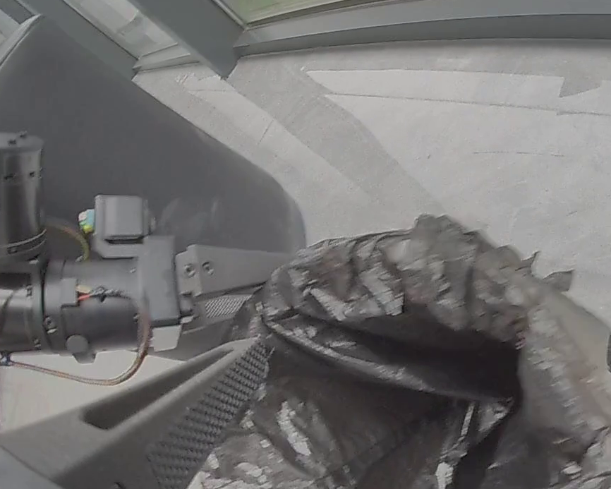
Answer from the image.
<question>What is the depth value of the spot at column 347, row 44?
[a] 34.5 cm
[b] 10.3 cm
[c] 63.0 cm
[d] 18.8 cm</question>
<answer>c</answer>
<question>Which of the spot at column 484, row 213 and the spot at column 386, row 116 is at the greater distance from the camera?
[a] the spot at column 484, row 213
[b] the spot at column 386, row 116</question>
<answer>b</answer>
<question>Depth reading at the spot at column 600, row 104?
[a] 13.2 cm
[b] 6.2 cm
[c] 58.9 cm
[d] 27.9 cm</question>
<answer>d</answer>
